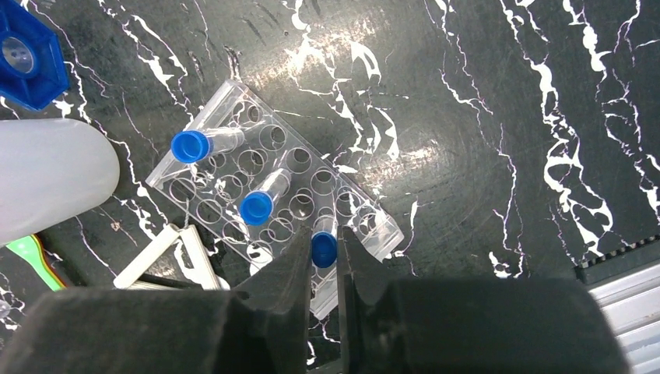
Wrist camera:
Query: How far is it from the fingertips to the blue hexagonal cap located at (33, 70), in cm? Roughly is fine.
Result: 18 cm
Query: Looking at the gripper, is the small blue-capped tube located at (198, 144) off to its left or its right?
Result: left
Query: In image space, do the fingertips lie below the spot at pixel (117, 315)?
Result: no
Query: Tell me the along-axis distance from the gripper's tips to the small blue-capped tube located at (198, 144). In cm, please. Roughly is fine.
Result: 2 cm
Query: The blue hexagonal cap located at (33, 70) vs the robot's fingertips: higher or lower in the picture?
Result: higher
